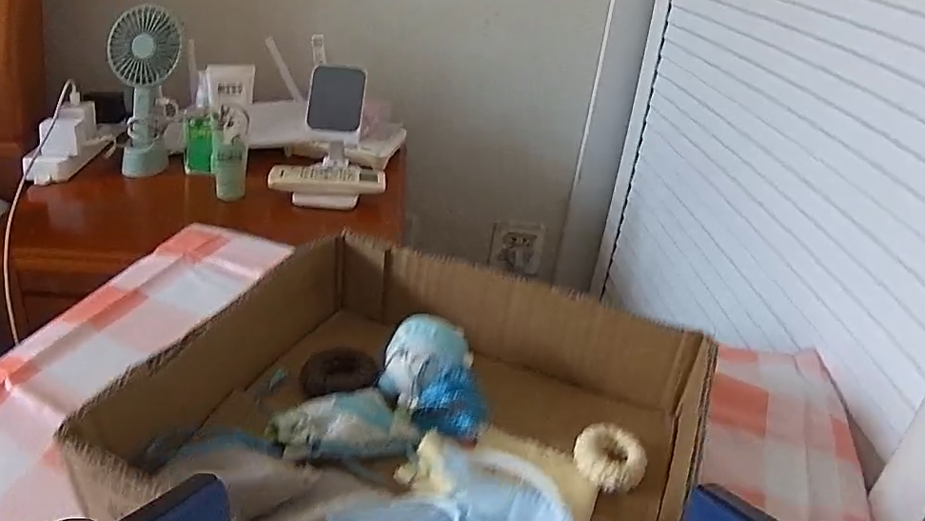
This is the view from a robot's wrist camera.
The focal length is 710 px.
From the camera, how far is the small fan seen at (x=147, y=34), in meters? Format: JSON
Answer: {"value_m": 0.749}
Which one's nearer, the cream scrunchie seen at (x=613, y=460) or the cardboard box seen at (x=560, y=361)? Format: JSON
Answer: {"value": "cream scrunchie"}
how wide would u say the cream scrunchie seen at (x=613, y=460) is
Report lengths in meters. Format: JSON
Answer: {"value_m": 0.041}
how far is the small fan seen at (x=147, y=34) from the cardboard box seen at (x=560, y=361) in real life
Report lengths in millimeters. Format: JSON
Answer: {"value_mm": 651}
